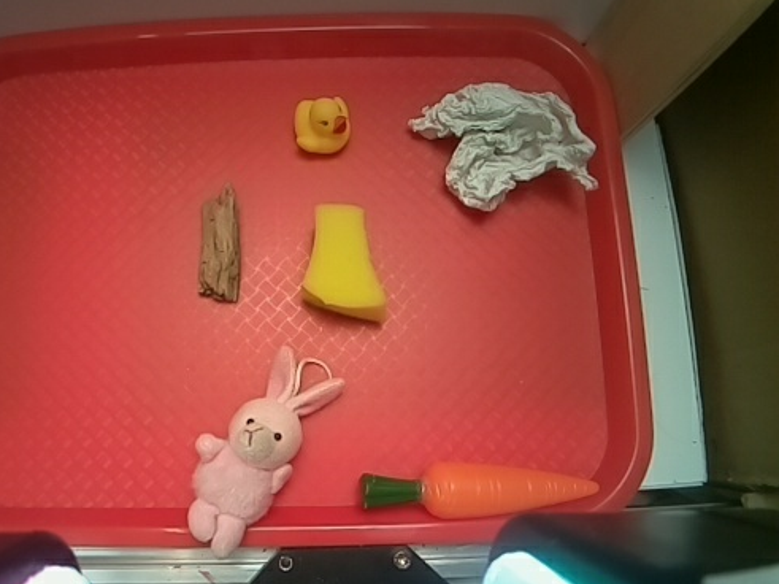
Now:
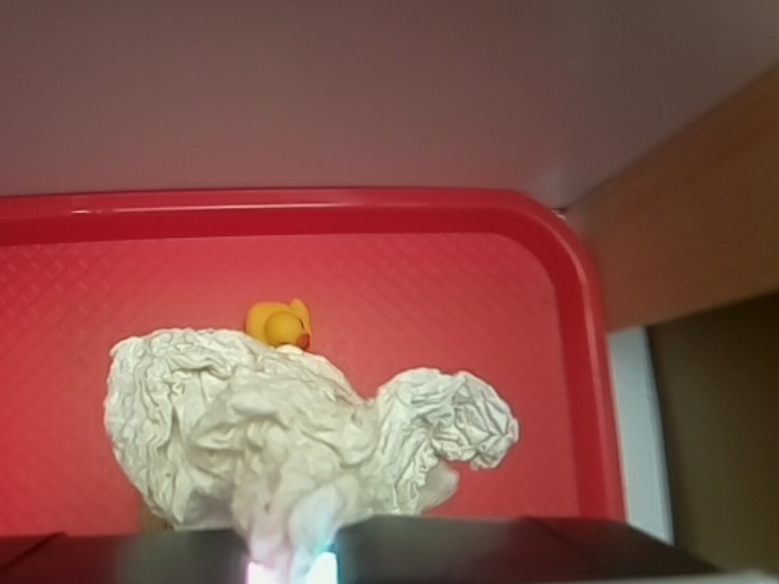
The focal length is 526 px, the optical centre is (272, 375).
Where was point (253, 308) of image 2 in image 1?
[300, 104]
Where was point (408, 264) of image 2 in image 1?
[437, 81]
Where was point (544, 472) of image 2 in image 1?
[560, 259]
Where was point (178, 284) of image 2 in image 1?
[237, 98]
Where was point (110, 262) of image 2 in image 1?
[181, 82]
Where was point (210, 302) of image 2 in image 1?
[262, 111]
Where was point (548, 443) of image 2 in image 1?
[564, 234]
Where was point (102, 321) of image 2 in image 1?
[173, 125]
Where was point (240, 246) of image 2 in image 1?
[290, 68]
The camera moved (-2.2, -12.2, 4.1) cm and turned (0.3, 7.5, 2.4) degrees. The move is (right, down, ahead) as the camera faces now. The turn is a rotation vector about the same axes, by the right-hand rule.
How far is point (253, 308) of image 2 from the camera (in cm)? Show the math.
Match in image 1: (300, 104)
Lens distortion: small
Corrected for the turn = (300, 104) rotated by (-0.3, -7.5, -2.4) degrees = (220, 107)
Parallax in y = 107 - 308 = -201 px
Pixels from centre = 107 - 375 = -268 px
Depth = (focal length · move down - pixels from centre · move ahead) / parallax = (526 · (-12.2) - (-268) · 4.1) / (-201) = (-6417.2 - (-1098.8)) / (-201) = -5318.4 / (-201) = 26.5 cm
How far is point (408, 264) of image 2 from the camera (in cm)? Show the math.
Match in image 1: (437, 81)
Lens distortion: too large to triangulate
Depth ≈ 28.4 cm
